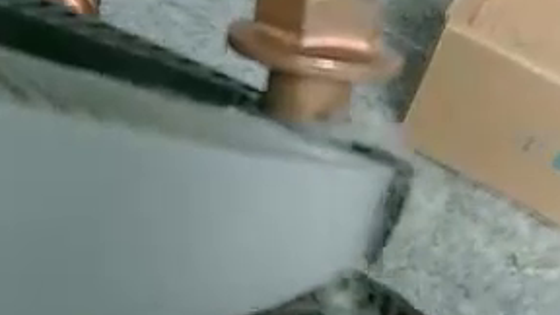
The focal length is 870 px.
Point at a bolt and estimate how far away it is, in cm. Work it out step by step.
Location: (314, 30)
Edge pixels: (265, 64), (377, 2)
Size in pixels = sqrt((377 - 265)**2 + (64 - 2)**2) = 128 px
Real size ~ 1.6 cm
Depth = focal length * real size / size in pixels = 870 * 1.6 / 128 = 10.9 cm
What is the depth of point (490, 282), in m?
0.246
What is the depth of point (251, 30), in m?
0.106
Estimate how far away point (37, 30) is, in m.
0.123
